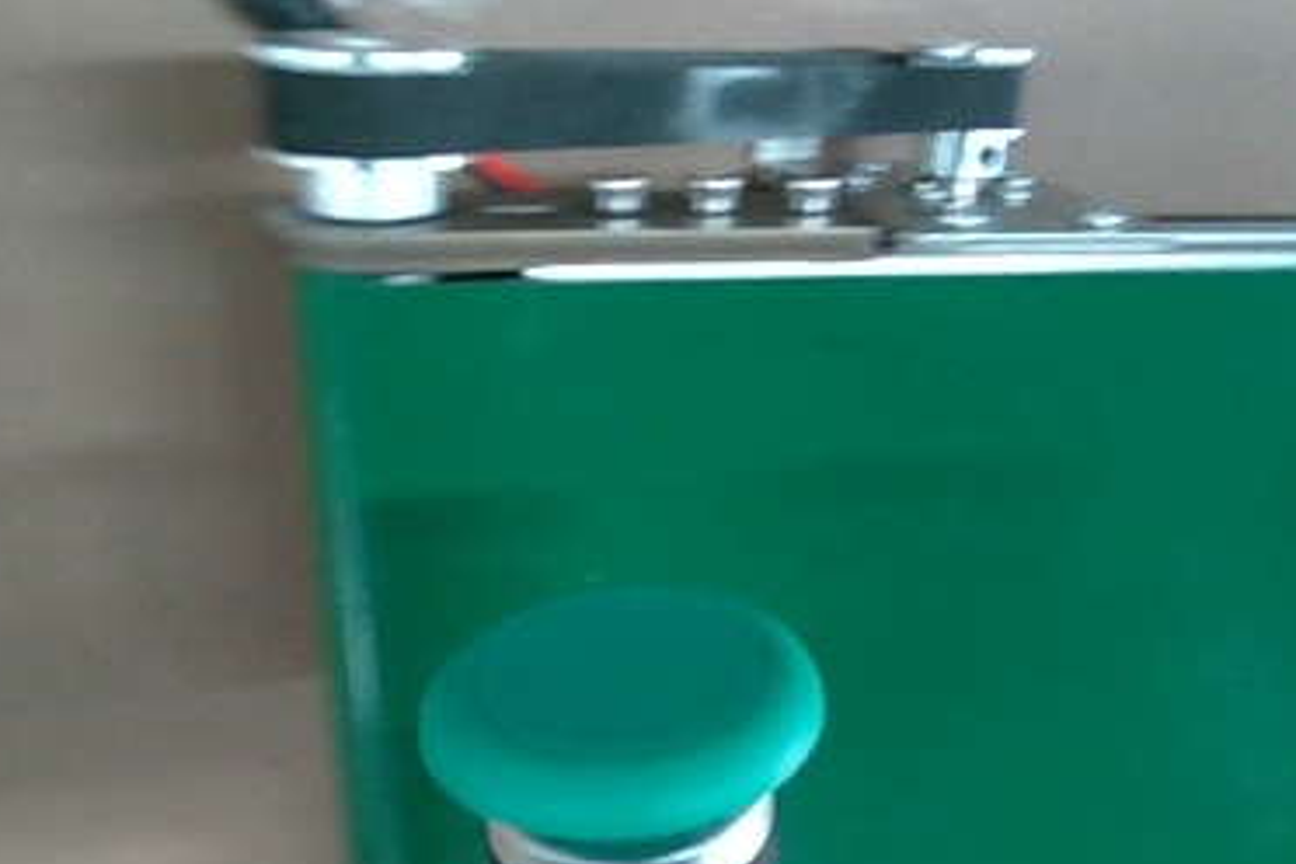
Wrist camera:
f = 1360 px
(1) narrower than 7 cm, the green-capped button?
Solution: yep
